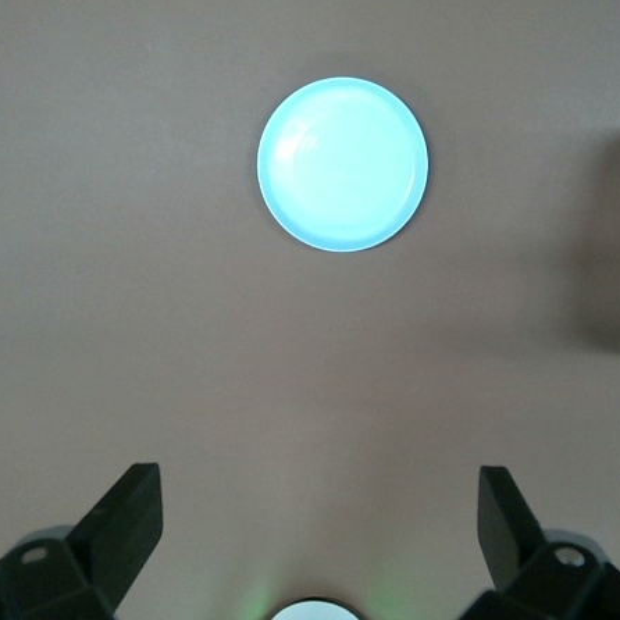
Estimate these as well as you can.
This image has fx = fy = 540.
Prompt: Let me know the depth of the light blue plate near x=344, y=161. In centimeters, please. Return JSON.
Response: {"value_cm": 59.4}

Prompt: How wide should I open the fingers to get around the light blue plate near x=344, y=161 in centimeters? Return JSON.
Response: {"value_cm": 18.5}

